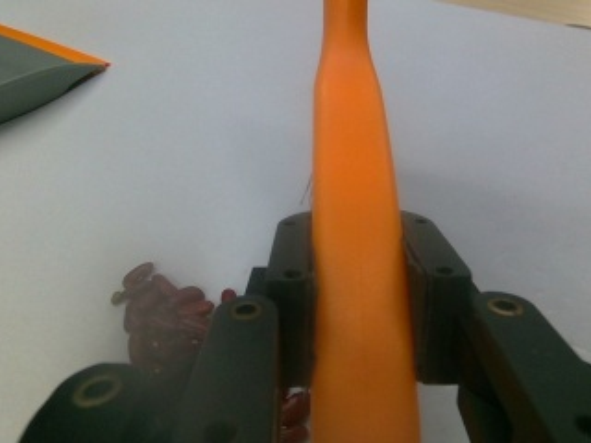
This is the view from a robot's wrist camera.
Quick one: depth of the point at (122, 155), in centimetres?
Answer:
24.1
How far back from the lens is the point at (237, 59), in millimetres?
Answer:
285
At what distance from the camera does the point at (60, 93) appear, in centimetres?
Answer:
28.5
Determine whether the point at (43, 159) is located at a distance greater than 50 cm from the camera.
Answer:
No
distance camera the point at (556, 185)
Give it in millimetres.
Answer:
185
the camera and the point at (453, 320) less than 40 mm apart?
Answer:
No
